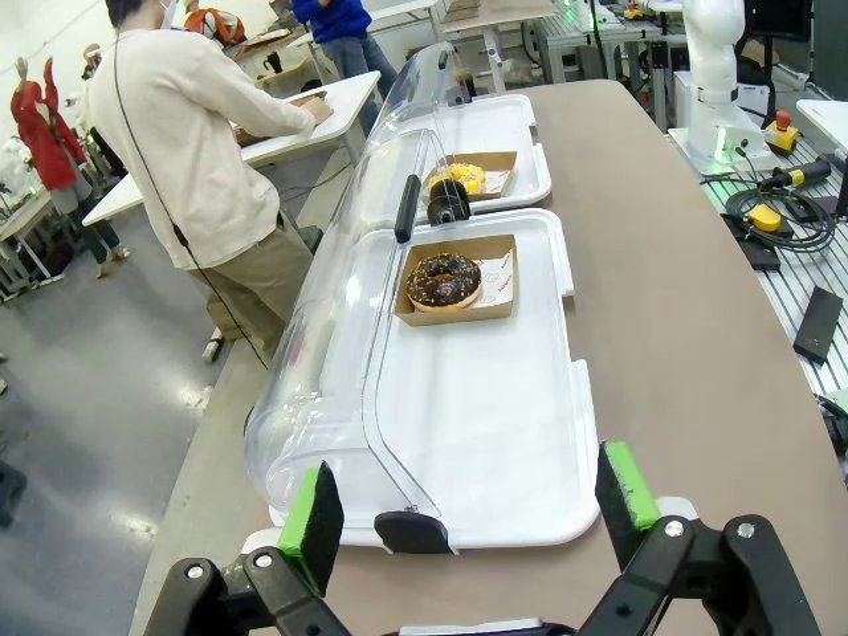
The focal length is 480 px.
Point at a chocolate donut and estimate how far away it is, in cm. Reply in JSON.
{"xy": [443, 284], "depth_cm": 57.3}
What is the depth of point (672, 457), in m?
0.383
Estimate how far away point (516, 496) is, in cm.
39.8
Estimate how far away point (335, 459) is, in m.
0.307
